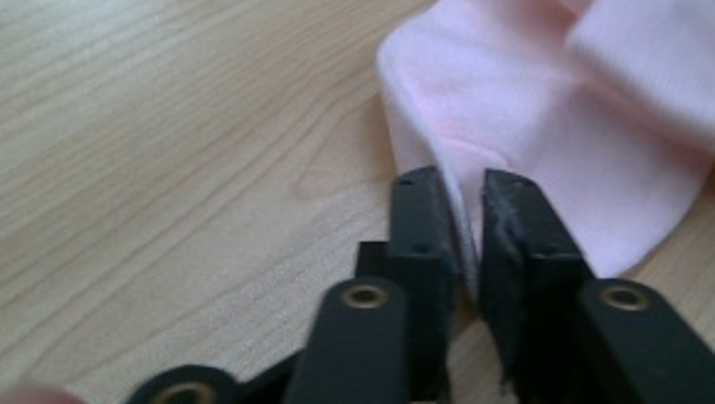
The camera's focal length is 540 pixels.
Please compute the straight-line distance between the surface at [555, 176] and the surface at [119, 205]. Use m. Somewhere around 0.09 m.
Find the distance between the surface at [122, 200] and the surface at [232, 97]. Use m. They're about 0.03 m apart.
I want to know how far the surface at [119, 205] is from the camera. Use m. About 0.11 m.
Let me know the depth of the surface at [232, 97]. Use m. Somewhere near 0.13 m.
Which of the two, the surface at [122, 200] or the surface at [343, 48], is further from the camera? That would be the surface at [343, 48].
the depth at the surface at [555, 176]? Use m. The depth is 0.11 m.
